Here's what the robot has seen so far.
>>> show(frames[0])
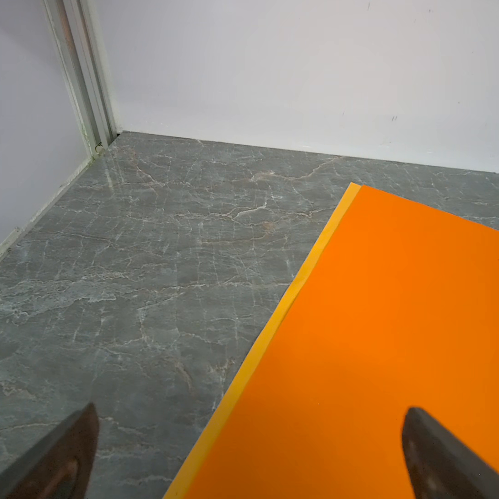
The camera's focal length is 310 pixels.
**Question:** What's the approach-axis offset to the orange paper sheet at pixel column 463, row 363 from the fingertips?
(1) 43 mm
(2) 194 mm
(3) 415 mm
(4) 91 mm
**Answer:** 4

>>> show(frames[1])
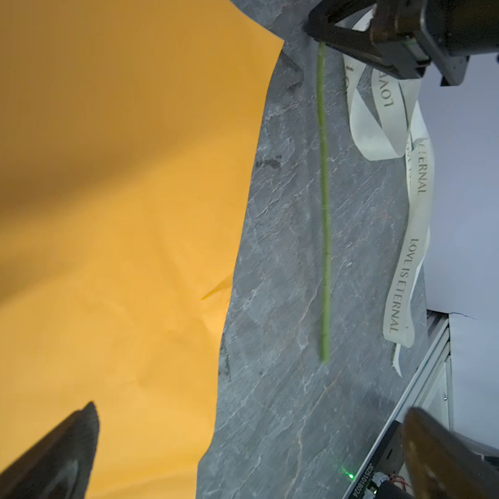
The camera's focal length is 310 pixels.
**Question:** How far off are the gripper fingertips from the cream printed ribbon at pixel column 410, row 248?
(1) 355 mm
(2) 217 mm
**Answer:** 1

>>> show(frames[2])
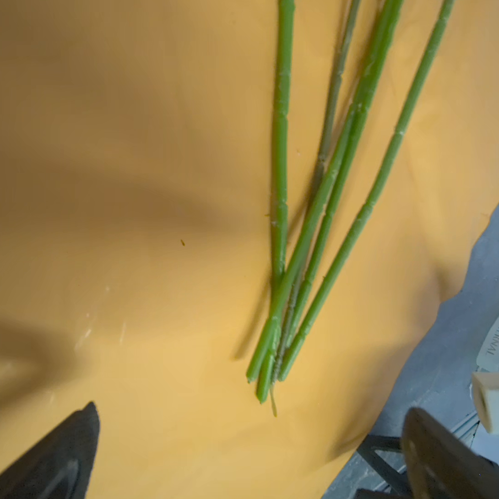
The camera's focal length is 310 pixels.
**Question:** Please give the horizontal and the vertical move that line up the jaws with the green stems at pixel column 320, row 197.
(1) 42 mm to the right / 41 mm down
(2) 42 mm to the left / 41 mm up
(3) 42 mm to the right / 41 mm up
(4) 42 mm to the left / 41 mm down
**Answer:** 3

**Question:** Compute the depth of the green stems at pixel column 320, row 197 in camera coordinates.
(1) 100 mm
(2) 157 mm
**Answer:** 2

